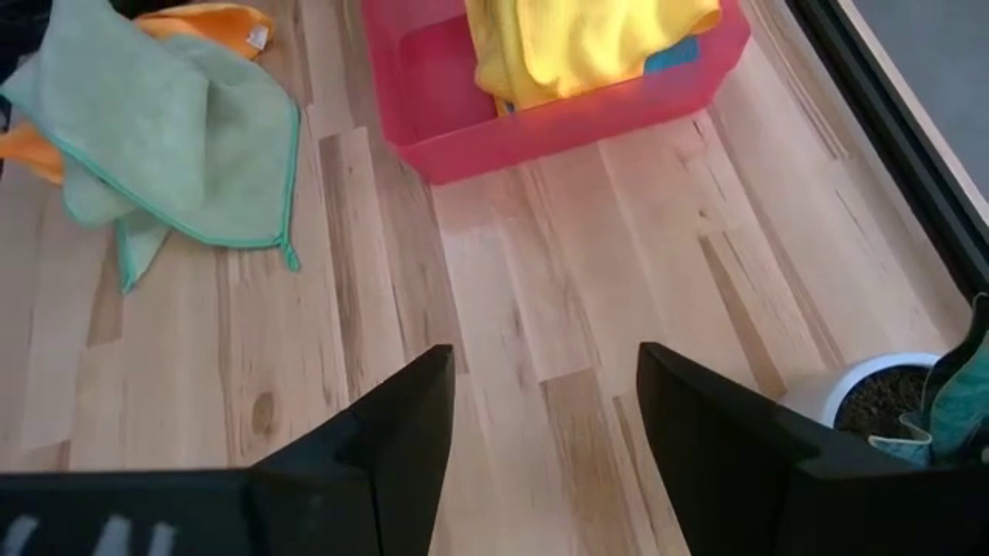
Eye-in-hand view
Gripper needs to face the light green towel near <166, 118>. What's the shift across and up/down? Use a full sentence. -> To center the light green towel near <166, 118> on the tool axis, the gripper moves 27.7 cm left and 3.7 cm up.
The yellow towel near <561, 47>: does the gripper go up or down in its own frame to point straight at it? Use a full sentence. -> To aim directly at the yellow towel near <561, 47>, the end effector must shift, in its own frame, up.
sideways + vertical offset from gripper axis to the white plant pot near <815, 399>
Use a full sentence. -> The planar move that aligns the end effector with the white plant pot is 15.6 cm right and 9.8 cm down.
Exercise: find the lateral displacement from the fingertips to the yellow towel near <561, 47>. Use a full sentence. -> With respect to the gripper tips, the lateral displacement of the yellow towel near <561, 47> is 3.1 cm right.
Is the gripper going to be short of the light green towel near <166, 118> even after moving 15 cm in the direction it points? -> Yes
